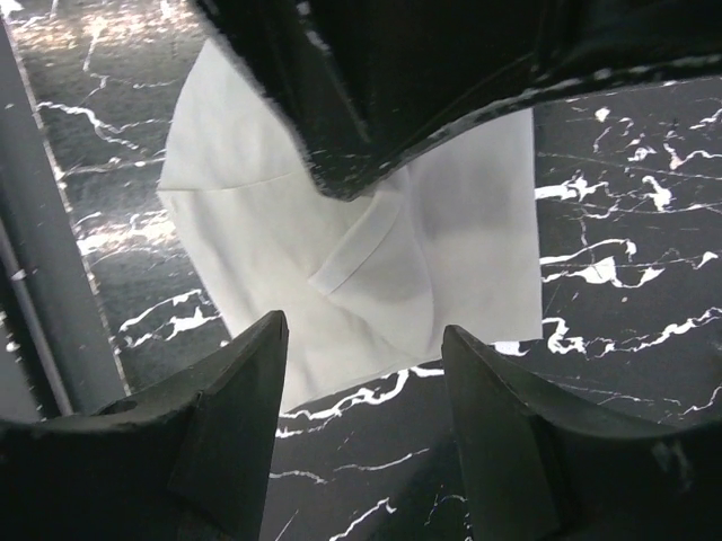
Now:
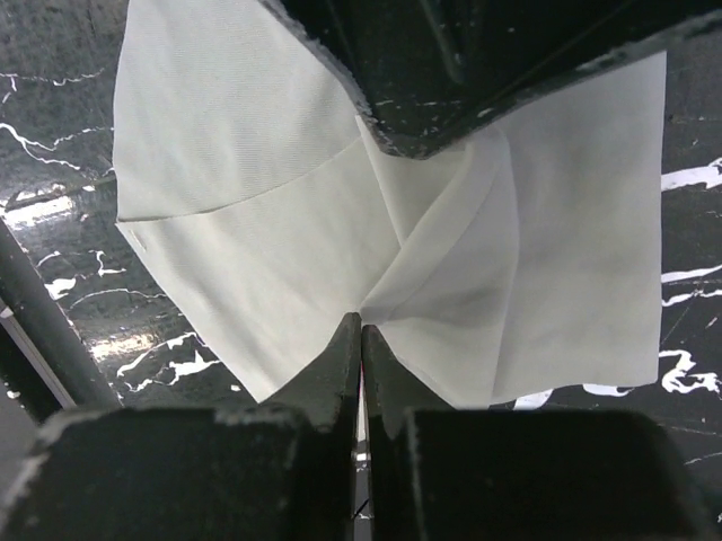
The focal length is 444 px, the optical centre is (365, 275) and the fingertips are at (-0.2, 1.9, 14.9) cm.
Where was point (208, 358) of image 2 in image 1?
[206, 314]
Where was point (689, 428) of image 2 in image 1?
[569, 385]
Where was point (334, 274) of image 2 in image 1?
[319, 244]
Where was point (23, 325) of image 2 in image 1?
[31, 288]
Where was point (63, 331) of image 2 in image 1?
[73, 292]
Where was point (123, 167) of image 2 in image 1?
[172, 149]
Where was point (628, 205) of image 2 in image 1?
[515, 207]
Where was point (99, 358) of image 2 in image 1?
[108, 312]
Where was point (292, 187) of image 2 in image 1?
[297, 175]
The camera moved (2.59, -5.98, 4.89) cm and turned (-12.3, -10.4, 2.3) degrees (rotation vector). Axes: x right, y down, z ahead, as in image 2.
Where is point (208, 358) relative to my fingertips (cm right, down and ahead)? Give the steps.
Same point in image 1: (206, 314)
Lens distortion: small
Corrected for the turn = (206, 314) rotated by (12.3, 10.4, -2.3) degrees = (292, 223)
Shift in y = 223 - 358 = -135 px
Pixels from centre = 223 - 275 = -52 px
Depth = (focal length * move down - pixels from centre * move ahead) / shift = (444 * (-5.98) - (-52) * 4.89) / (-135) = (-2655.12 - (-254.28)) / (-135) = -2400.84 / (-135) = 17.8 cm
Right of the camera = (x - centre x) * depth / focal length = (208 - 365) * 17.8 / 444 = -6.3 cm
Down from the camera = (y - centre y) * depth / focal length = (358 - 275) * 17.8 / 444 = 3.3 cm
From the fingertips = (right, down, depth) - fingertips = (-6.3, 3.3, 17.8) - (-0.2, 1.9, 14.9) = (-6.1, 1.4, 2.9) cm
If I closed now, would that point be between the fingertips? no
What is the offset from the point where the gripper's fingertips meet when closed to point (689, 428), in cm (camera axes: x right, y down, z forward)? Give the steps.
Same point in image 1: (569, 385)
Lens distortion: small
Corrected for the turn = (569, 385) rotated by (12.3, 10.4, -2.3) degrees = (672, 283)
Shift in y = 283 - 428 = -145 px
Pixels from centre = 283 - 275 = 8 px
Depth = (focal length * move down - pixels from centre * move ahead) / shift = (444 * (-5.98) - 8 * 4.89) / (-145) = (-2655.12 - 39.12) / (-145) = -2694.24 / (-145) = 18.6 cm
Right of the camera ≈ 13.8 cm
Down from the camera ≈ 6.5 cm
From the fingertips = (right, down, depth) - fingertips = (13.8, 6.5, 18.6) - (-0.2, 1.9, 14.9) = (14.0, 4.6, 3.7) cm
If I closed now, would that point be between the fingertips? no
